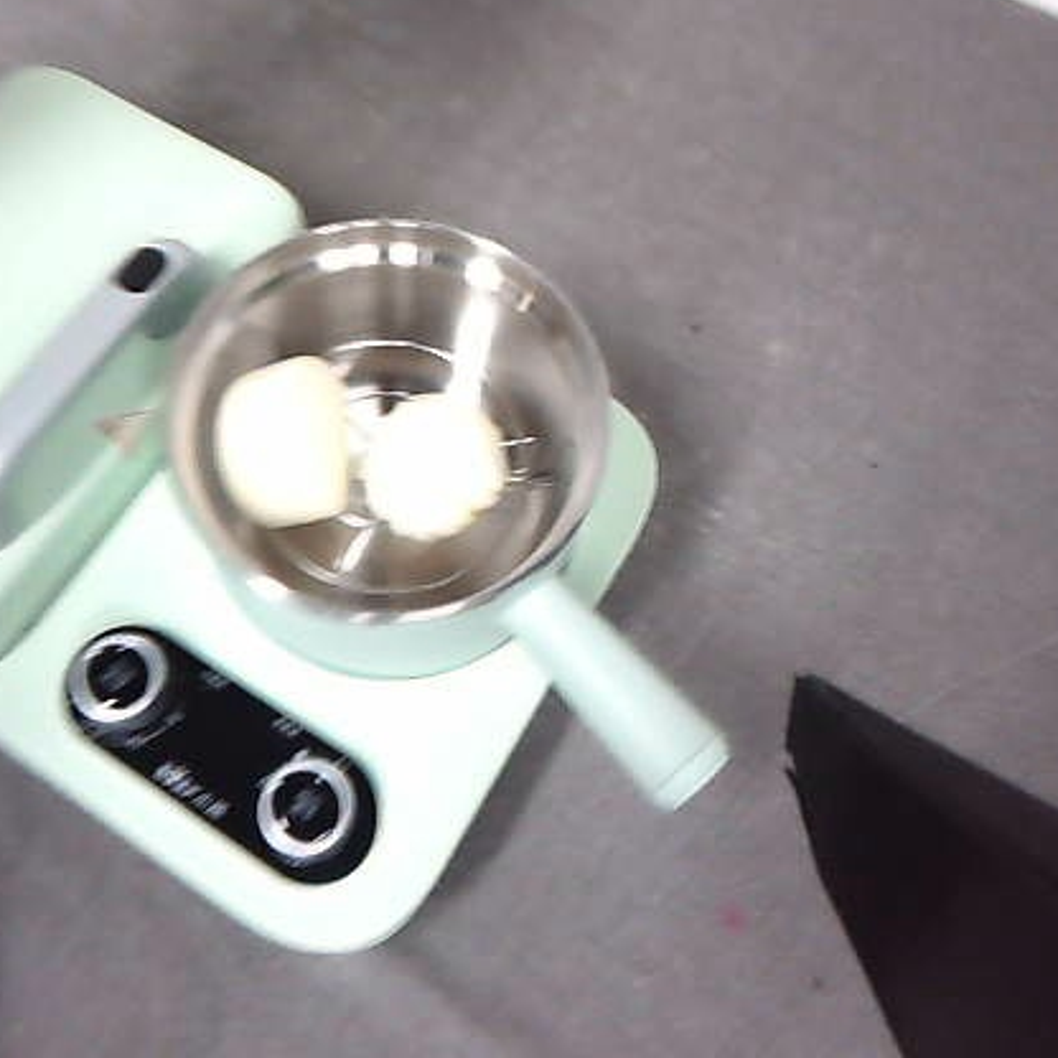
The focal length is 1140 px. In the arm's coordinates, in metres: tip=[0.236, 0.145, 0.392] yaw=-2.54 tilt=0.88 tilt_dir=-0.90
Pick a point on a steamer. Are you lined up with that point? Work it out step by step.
Steamer: at (298, 250)
Where the gripper would land, going straight down: (433, 988)
Error right in the image ≈ -0.041 m
Error up in the image ≈ 0.222 m
Image right, in the arm's axes = (cos(yaw), sin(yaw)) = (cos(-2.54), sin(-2.54)) = (-0.824, -0.566)
Image up, in the arm's axes = (-sin(yaw), cos(yaw)) = (0.566, -0.824)
Move = error right × image right + error up × image up = -0.041 × (-0.824, -0.566) + 0.222 × (0.566, -0.824) = (0.159, -0.160) m
Goal = tip + move = (0.236, 0.145) + (0.159, -0.160) = (0.395, -0.015) m
Distance to move = √(0.159² + (-0.160)²) = 0.226 m
Lined up (within 0.02 m)? 0.226 ≥ 0.02, so no
